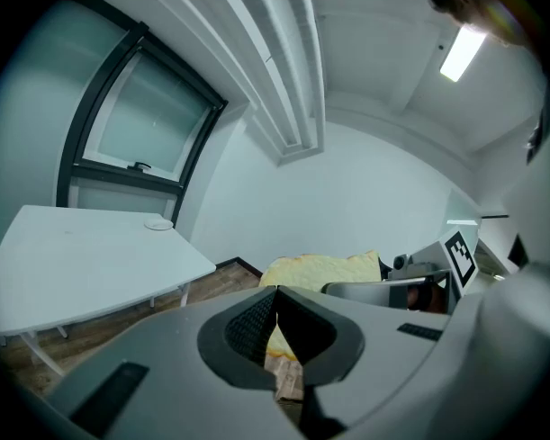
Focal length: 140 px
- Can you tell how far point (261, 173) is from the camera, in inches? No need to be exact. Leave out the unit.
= 63
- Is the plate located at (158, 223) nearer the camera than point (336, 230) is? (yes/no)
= Yes.
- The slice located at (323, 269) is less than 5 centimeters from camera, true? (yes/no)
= No.
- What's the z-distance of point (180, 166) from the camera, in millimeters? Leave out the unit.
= 977
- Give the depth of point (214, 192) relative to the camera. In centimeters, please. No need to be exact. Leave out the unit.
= 106
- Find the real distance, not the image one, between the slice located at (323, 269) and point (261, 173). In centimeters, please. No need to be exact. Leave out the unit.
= 162
